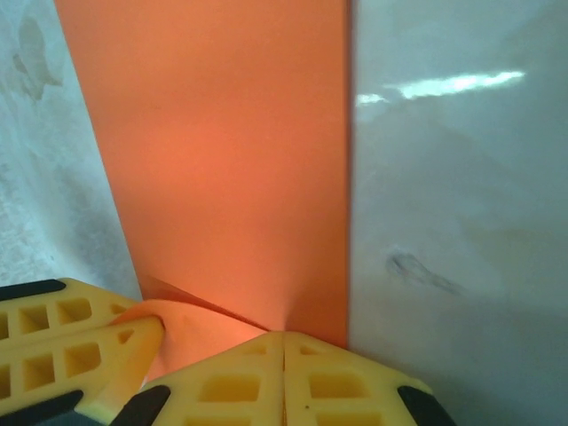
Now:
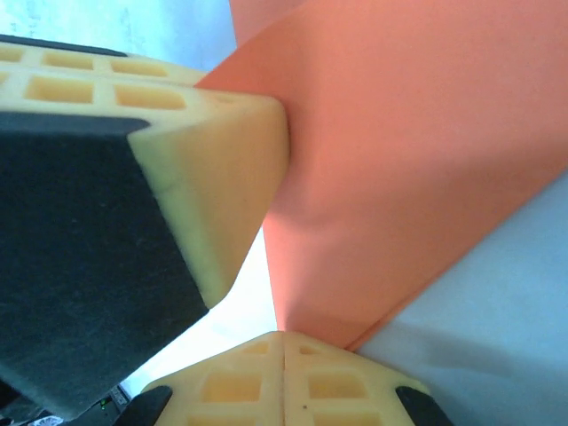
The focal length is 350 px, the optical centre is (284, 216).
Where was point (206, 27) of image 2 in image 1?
[89, 206]
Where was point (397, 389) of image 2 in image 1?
on the gripper
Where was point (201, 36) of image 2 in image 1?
[87, 209]
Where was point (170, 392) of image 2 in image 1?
on the gripper
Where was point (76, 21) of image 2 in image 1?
out of view
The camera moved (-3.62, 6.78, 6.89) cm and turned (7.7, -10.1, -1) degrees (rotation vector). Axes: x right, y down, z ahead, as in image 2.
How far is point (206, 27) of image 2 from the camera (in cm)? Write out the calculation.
Same point in image 1: (89, 206)
Lens distortion: small
Without the rotation = (89, 206) rotated by (-7.7, 10.1, 1) degrees = (163, 250)
Parallax in y = 250 - 27 = 223 px
Pixels from centre = 250 - 216 = 34 px
Depth = (focal length × move down - pixels from centre × move ahead) / parallax = (350 × 6.78 - 34 × 6.89) / 223 = (2373 - 234.26) / 223 = 2138.74 / 223 = 9.6 cm
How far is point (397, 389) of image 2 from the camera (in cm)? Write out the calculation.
Same point in image 1: it moves with the camera, so can't triangulate
Depth by eye ≈ 6.2 cm
